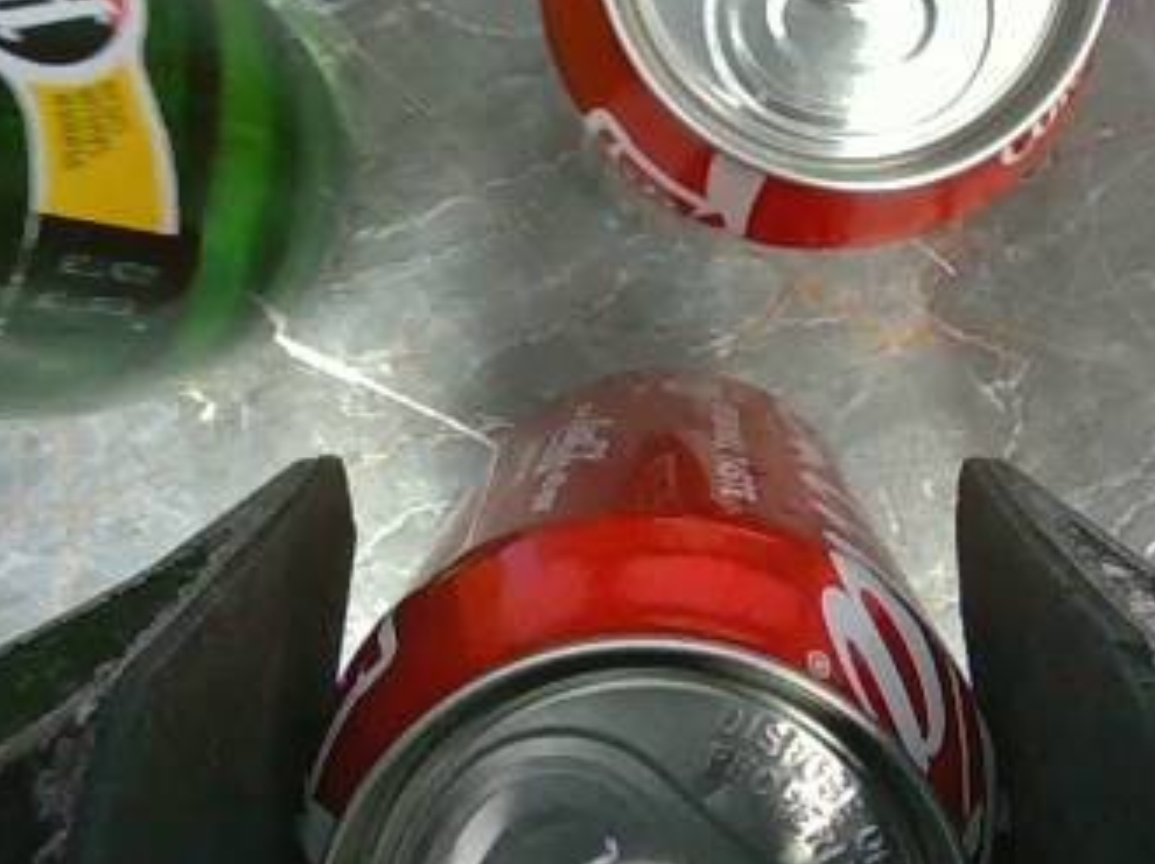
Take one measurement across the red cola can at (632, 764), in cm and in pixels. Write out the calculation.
Real size ≈ 5.6 cm
Opposite edges: (316, 764), (992, 764)
Size in pixels = 992 - 316 = 676 px
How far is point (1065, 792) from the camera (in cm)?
10.5
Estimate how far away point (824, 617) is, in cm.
10.9
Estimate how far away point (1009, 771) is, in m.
0.122
